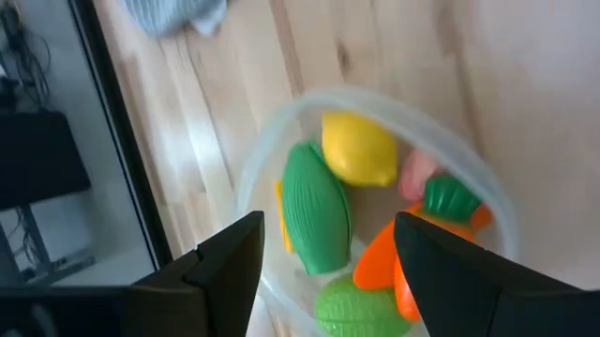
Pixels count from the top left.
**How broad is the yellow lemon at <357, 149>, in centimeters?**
4.9cm

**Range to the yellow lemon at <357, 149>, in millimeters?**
194mm

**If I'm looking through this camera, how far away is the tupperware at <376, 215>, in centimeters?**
23.1cm

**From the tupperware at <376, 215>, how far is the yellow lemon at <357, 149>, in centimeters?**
6.5cm

